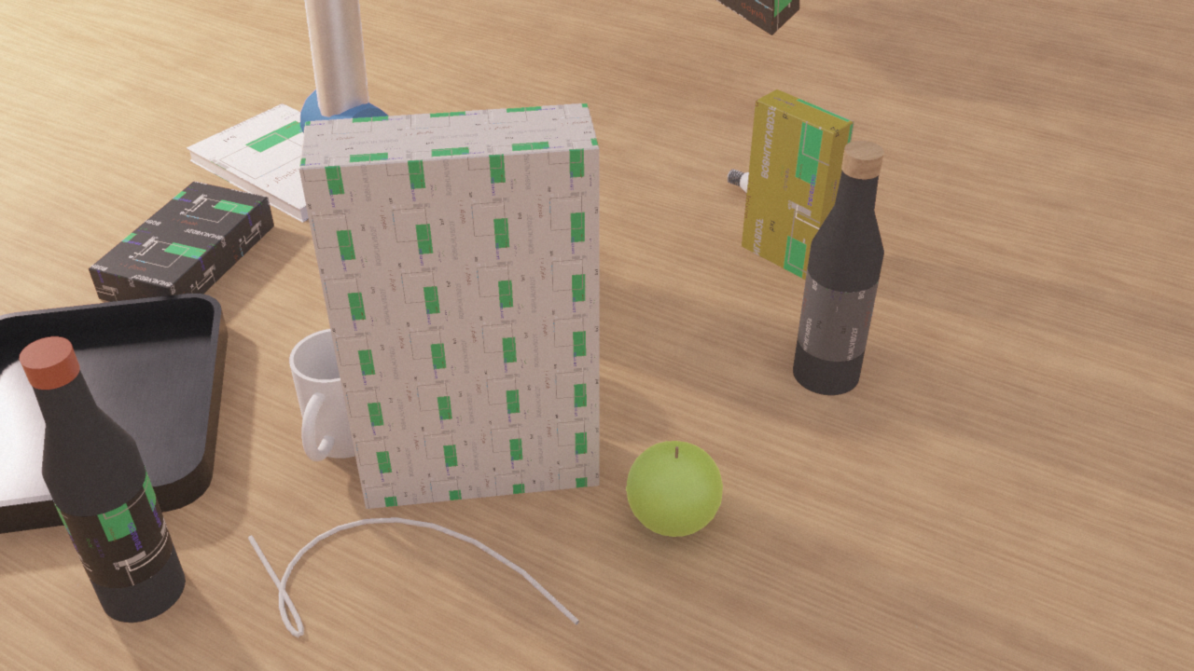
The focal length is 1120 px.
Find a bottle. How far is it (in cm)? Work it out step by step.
Pixel: (841, 280)
Endpoints: (808, 262), (880, 273)
Span in pixels = √((880 − 808)² + (273 − 262)²) = 73 px
Real span ≈ 5.9 cm
Distance = focal length × real span ÷ span in pixels = 1120 × 5.9 ÷ 73 = 90.5 cm
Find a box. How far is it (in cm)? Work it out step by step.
Pixel: (184, 244)
Endpoints: (122, 300), (251, 193)
Span in pixels = √((251 − 122)² + (300 − 193)²) = 168 px
Real span ≈ 17.6 cm
Distance = focal length × real span ÷ span in pixels = 1120 × 17.6 ÷ 168 = 117.3 cm
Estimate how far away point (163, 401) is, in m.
0.987
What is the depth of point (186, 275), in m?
1.076
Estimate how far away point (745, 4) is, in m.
1.380
